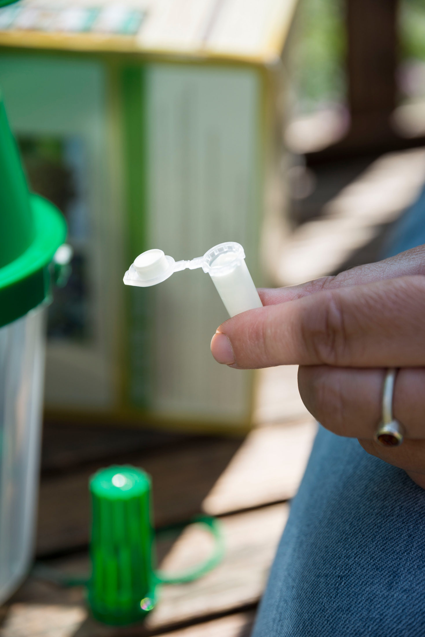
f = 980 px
**Question:** How far into the scene is the green plastic cylinder, counting from the camera? In centimetres, please.
**Answer:** ~37.6 centimeters

**Question:** Please estimate how far the silver ring at (388, 422) lies from the white plastic vial at (211, 264). In centimetres, please.
**Answer:** ~6.4 centimeters

**Question:** What's the distance to the white plastic vial at (211, 264) from the camera position? In centimetres, please.
**Answer:** ~27.0 centimeters

**Question:** From this vantage point, how far off is the silver ring at (388, 422)? In centimetres, please.
**Answer:** ~25.7 centimeters

**Question:** What depth would a depth sensor at the camera report for pixel (220, 234)? In centimetres, please.
**Answer:** ~46.8 centimeters

**Question:** is pixel (52, 408) further away than 70 centimeters from cam
**Answer:** no

**Question:** For this image, determine the depth of pixel (32, 292). In centimetres, please.
**Answer:** ~32.3 centimeters

